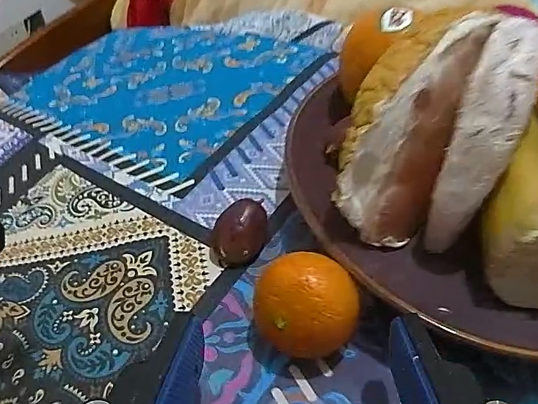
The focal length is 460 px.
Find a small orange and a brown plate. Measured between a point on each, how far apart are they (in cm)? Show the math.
Small orange: at (304, 297), depth ≈ 12.7 cm
Brown plate: at (446, 290), depth ≈ 14.6 cm
Offset across the image ≈ 4.9 cm
Depth offset = 14.6 − 12.7 = 1.9 cm
Distance = √(offset across the image² + depth offset²) = √(4.9² + 1.9²) = 5.3 cm
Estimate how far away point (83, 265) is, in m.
0.171
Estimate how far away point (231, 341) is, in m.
0.147
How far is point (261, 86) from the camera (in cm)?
25.2
